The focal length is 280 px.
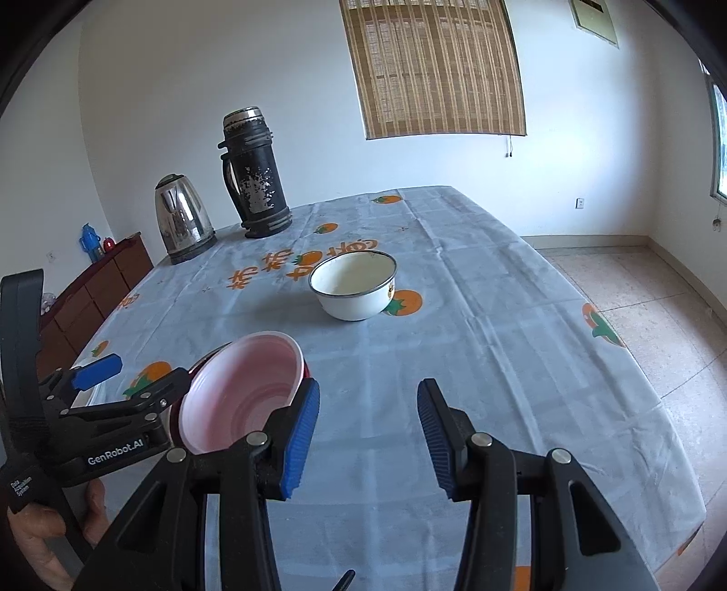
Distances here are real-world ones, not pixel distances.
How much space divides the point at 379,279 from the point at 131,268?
2573mm

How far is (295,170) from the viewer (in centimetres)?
171.4

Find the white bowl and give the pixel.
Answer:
[353, 285]

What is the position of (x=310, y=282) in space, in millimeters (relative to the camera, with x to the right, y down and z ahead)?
(-66, -36, 325)

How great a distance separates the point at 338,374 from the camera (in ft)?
0.885

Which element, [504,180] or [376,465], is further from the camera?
[504,180]

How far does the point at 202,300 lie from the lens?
444 millimetres

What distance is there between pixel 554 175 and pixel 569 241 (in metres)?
0.650

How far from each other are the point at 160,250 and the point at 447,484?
2813mm

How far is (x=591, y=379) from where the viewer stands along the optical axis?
0.203 m

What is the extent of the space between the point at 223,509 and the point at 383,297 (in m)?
0.275

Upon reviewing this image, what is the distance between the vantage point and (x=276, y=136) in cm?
155.4

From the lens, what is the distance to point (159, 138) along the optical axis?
1412 mm

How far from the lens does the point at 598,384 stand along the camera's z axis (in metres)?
0.196

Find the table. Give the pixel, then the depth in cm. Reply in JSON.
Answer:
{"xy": [523, 355], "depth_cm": 24.8}

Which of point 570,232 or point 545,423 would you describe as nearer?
point 545,423

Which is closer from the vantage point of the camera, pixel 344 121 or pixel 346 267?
pixel 346 267

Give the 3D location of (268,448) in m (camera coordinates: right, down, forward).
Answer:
(-0.030, 0.041, 0.074)

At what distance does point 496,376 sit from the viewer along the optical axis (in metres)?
0.236
